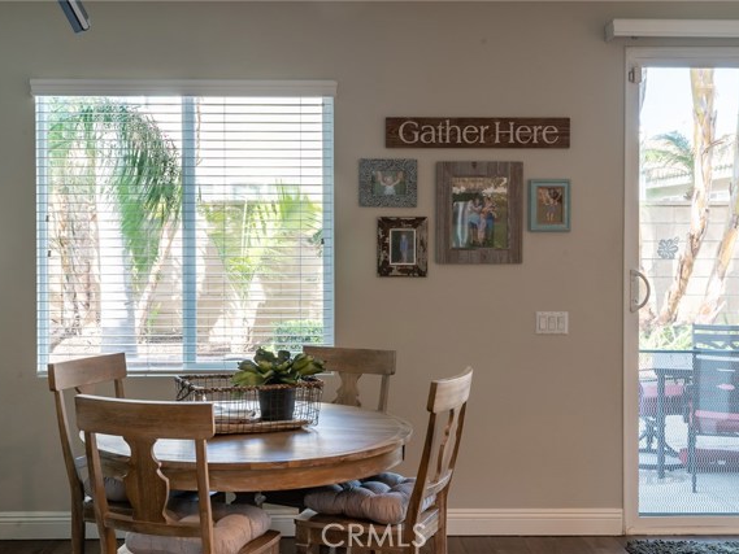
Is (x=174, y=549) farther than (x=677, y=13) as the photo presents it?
No

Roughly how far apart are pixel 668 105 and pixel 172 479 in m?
2.85

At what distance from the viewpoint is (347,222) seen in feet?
11.2

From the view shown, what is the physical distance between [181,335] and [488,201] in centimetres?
163

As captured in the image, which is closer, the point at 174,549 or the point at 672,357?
the point at 174,549

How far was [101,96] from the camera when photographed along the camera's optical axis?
3425mm

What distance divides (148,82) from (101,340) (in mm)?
1264

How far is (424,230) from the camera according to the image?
11.1ft

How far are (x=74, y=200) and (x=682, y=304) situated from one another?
300 cm

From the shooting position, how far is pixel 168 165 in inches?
136

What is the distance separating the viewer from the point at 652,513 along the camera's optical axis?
11.3 feet

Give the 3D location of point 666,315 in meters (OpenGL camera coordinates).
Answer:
(1.46, -0.19, -3.46)

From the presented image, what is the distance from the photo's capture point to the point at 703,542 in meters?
3.28

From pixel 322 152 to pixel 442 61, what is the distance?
0.72m

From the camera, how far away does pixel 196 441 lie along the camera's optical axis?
188 centimetres

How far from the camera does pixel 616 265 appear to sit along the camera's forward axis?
3.42 m

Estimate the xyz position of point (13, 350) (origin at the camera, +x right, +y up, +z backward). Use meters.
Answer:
(-1.70, -0.35, -3.40)

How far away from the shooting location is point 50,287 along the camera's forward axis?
344 centimetres

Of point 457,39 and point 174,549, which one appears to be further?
point 457,39

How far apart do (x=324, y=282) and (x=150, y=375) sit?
945 mm

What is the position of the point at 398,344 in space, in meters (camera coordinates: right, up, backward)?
(0.14, -0.33, -3.41)
